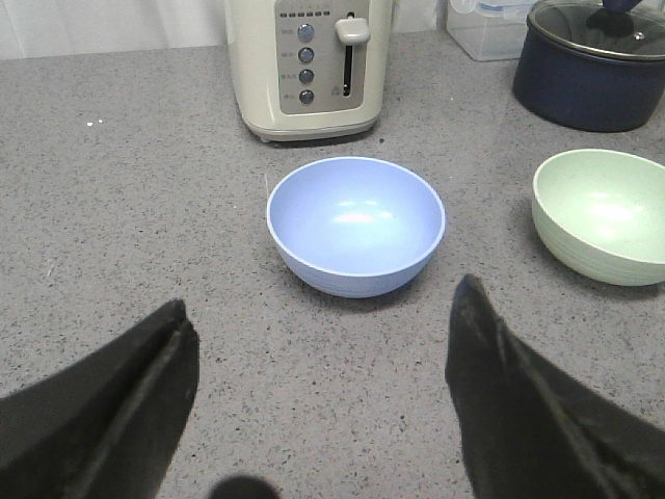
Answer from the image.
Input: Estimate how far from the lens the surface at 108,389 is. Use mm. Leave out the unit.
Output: 76
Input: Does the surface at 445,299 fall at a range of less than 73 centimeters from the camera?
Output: Yes.
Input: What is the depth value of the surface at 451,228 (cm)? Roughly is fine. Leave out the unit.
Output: 45
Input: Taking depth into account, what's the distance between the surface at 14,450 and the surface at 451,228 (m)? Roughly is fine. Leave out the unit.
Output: 0.41
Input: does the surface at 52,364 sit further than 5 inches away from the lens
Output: Yes.
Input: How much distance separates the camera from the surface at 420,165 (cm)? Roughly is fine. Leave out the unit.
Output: 51
